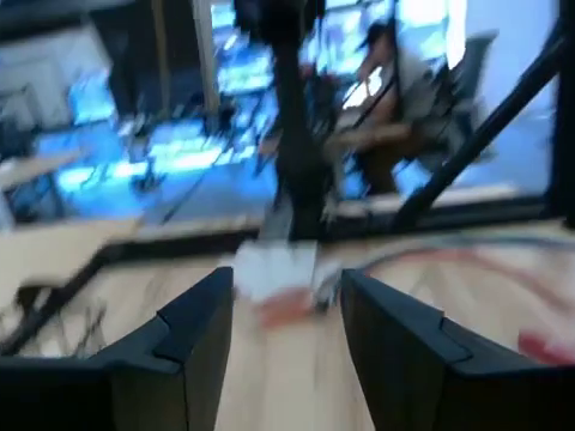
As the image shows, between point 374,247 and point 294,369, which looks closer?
point 294,369

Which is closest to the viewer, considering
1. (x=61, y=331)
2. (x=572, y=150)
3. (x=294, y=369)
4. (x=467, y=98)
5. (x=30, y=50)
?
(x=294, y=369)

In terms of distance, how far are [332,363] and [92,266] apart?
1.591 feet

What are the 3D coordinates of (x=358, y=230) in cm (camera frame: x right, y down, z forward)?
(11.1, 2.4, 62.5)

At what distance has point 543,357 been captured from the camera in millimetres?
350

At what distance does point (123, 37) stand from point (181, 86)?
2.394 feet

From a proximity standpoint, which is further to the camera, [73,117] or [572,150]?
[73,117]

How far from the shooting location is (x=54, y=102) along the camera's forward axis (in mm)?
3824

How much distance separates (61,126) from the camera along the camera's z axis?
3899mm

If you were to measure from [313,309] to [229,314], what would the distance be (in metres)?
0.38

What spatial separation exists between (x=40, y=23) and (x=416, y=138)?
3709 millimetres

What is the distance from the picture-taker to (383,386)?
8.1cm

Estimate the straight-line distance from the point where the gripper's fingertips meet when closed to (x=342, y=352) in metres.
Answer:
0.31

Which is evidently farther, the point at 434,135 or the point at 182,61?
the point at 182,61

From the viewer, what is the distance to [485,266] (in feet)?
1.68

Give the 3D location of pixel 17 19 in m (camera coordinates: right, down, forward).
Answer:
(-2.626, -1.909, 3.544)

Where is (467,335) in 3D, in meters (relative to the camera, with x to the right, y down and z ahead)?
(0.031, 0.021, 0.069)

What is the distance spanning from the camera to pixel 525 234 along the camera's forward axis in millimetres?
563

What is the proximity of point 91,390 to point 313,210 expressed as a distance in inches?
22.87

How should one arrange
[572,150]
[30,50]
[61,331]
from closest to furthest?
[61,331]
[572,150]
[30,50]

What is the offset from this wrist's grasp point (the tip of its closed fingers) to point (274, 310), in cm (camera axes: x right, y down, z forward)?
(-1.6, 9.3, 35.2)

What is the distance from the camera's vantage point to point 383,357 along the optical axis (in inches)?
3.17

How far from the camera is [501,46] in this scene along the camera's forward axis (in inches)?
112.64

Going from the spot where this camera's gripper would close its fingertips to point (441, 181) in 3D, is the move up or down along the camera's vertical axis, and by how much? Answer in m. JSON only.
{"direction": "up", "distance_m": 0.070}

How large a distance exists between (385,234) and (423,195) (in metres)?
0.08

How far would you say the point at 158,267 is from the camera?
0.66m

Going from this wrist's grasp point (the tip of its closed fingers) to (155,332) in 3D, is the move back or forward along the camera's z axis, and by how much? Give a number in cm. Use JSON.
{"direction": "back", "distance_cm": 4.3}
